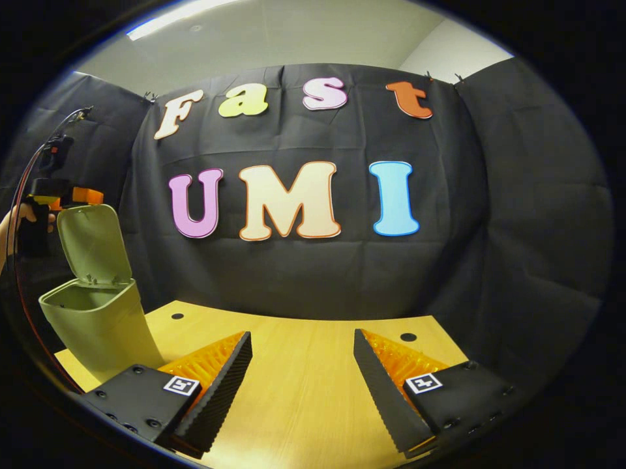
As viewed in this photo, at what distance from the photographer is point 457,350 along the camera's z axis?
46.0cm

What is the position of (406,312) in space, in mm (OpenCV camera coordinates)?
(392, 353, 772)

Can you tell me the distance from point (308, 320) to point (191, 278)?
581mm

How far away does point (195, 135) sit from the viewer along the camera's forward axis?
854mm

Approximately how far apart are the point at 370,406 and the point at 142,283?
1293 millimetres

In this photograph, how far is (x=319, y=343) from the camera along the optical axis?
609 millimetres

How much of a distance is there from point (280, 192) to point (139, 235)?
2.837ft

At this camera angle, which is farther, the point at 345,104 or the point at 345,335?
the point at 345,104

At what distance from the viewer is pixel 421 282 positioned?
744 millimetres

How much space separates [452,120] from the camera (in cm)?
67.1

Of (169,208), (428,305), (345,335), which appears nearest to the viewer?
(345,335)

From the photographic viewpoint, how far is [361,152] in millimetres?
763

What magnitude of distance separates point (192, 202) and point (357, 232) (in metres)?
0.72

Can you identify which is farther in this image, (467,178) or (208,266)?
(208,266)

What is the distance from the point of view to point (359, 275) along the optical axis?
2.535 feet

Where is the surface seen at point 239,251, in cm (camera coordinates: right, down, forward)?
(-29.4, 7.4, 83.1)

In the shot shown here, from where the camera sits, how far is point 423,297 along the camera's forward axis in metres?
0.76

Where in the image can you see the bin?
(95,322)

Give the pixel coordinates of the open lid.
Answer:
(92, 244)
